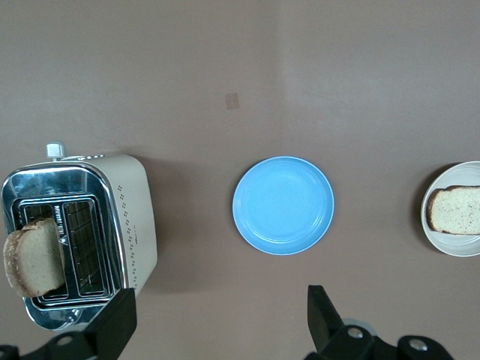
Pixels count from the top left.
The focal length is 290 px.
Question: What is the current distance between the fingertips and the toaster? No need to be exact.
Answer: 30 centimetres

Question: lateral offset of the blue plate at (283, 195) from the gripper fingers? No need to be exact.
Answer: right: 9 centimetres

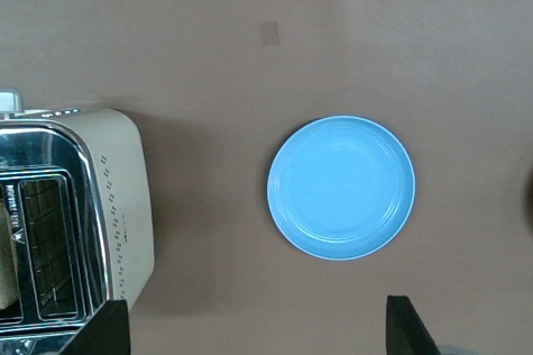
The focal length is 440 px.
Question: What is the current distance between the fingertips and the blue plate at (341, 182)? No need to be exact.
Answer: 44 centimetres

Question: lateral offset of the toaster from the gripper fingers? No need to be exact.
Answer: left: 20 centimetres

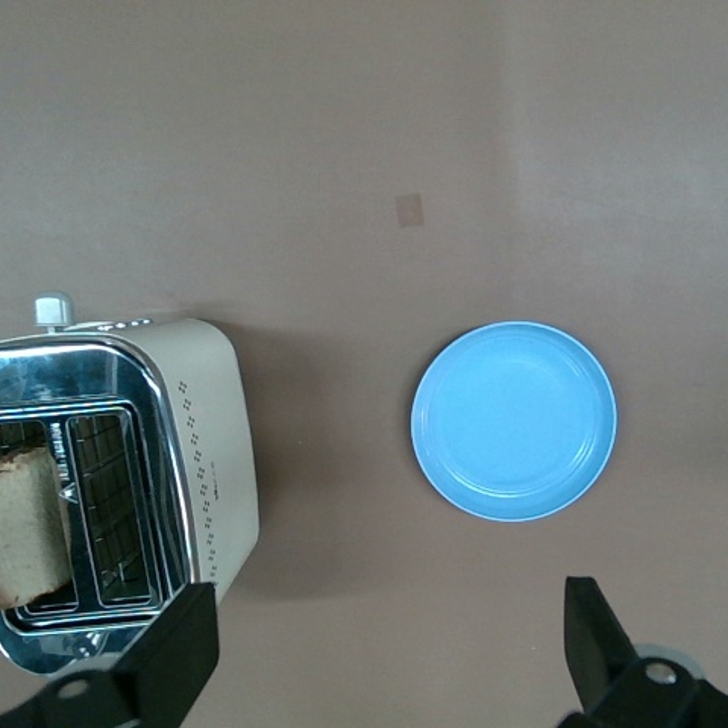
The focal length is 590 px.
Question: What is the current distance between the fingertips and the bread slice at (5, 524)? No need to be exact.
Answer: 35 centimetres

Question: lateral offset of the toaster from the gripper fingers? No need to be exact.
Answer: left: 19 centimetres

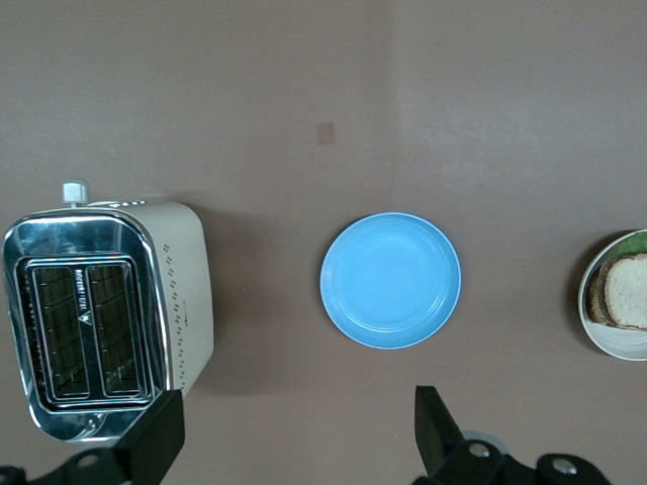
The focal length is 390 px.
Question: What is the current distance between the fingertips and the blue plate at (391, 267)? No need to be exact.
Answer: 41 centimetres

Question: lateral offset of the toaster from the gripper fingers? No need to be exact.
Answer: left: 22 centimetres

